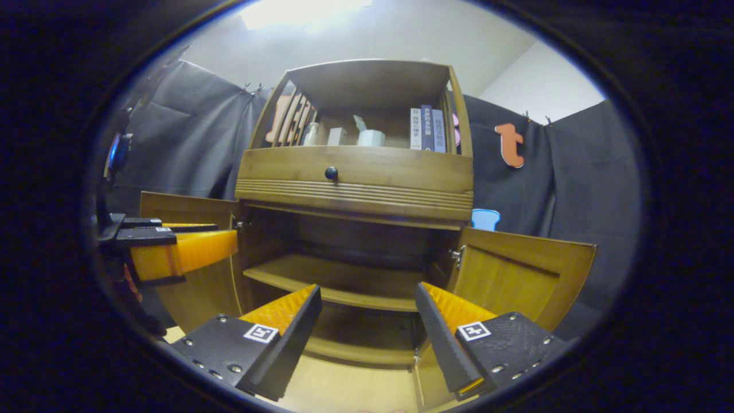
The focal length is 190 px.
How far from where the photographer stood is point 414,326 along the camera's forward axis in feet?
1.859

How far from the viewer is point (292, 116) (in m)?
0.597

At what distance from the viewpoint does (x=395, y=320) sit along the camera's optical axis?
65.0 cm

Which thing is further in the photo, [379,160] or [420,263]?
[420,263]

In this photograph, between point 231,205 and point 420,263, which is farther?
point 420,263

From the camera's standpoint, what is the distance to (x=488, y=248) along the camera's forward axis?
0.218m

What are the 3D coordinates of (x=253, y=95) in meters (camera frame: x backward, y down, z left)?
(-0.810, -0.870, 0.766)

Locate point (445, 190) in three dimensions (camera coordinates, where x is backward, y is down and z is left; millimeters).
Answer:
(-317, -42, -142)

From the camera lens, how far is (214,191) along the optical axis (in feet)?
2.030

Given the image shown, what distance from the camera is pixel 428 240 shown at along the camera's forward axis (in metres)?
0.623

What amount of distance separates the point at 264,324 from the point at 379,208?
27.7cm

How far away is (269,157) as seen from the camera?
0.373m

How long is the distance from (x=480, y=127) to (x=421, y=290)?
0.985 meters

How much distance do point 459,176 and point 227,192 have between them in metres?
0.925

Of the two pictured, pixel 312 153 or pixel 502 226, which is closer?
pixel 312 153

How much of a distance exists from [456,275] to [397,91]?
0.772 meters

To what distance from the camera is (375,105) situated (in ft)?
2.434

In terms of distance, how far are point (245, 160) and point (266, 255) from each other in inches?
12.77

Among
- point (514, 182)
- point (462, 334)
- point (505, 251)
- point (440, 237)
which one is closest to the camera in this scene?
point (462, 334)

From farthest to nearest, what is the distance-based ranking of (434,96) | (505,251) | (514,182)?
(514,182) → (434,96) → (505,251)

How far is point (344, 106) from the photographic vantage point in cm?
77.0

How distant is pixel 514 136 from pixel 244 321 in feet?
3.938

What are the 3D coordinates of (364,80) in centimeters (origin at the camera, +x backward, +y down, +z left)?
(-56.2, -59.3, 1.5)
